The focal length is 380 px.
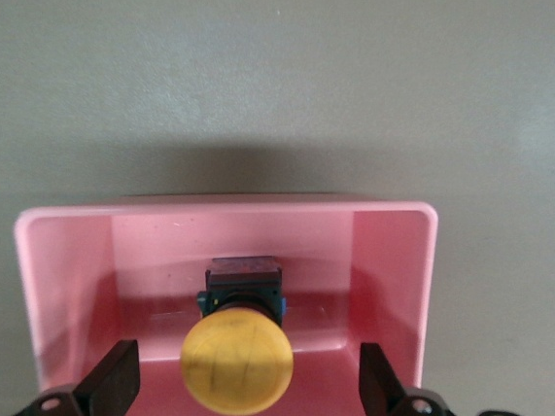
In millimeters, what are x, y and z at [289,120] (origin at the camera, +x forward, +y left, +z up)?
(193, -6, 45)

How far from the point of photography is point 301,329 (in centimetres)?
21.4

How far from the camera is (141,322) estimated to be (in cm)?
19.9

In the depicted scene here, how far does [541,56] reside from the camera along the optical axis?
0.677ft

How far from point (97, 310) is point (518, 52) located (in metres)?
0.252

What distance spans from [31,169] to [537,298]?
298 mm

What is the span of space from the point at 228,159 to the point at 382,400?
12.8 cm

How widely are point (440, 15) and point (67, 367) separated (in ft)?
0.777

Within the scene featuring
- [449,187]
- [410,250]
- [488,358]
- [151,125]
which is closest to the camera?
[410,250]

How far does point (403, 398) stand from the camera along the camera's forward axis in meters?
0.108

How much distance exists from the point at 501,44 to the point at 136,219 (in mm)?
213

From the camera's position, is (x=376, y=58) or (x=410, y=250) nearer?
(x=410, y=250)

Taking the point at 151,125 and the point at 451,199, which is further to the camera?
the point at 451,199

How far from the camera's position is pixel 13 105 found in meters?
0.175

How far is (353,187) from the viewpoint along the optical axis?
204 millimetres

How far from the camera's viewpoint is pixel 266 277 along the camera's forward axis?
0.563ft

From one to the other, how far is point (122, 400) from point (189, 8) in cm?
17.0

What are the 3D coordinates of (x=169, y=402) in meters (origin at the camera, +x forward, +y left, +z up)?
(0.182, 0.053, -0.096)

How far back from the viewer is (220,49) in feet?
0.600

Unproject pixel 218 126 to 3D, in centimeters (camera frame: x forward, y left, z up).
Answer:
(18.9, 3.0, 4.0)

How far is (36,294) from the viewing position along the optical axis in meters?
0.122

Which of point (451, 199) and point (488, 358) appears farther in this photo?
point (488, 358)

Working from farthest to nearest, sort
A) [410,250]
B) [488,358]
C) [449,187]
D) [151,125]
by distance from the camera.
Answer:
1. [488,358]
2. [449,187]
3. [151,125]
4. [410,250]
